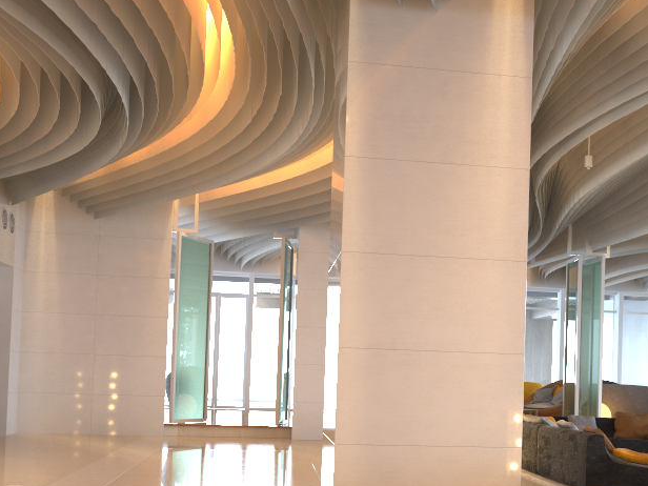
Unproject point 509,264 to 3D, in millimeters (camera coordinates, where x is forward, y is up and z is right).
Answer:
(6180, -138, 1240)

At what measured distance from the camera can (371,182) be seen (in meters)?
6.20

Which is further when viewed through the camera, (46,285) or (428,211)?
(46,285)

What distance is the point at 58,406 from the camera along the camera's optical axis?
50.8 ft

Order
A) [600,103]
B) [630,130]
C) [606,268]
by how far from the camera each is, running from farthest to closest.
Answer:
[606,268] > [630,130] > [600,103]

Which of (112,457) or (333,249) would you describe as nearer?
(333,249)

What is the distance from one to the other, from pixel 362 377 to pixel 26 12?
11.8 ft

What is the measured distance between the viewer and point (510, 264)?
618 centimetres

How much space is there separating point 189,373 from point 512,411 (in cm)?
1074

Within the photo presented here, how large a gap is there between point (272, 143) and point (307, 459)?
13.0 feet

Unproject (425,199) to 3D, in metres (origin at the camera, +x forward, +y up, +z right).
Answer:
(6.20, 0.29, 0.67)

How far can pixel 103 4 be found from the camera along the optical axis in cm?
748

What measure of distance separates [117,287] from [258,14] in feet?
29.6

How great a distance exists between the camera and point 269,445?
13.9 metres

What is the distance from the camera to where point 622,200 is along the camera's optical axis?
14.3 m

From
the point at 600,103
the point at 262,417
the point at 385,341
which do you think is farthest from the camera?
the point at 262,417

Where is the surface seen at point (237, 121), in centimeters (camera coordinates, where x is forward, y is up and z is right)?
(1096, 135, -96)

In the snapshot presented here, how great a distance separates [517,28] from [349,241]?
185 centimetres

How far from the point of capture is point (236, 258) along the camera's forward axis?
70.9 feet

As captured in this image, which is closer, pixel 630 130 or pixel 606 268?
pixel 630 130

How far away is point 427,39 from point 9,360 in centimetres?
1073

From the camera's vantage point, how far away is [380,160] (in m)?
6.22

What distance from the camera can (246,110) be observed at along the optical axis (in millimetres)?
10546
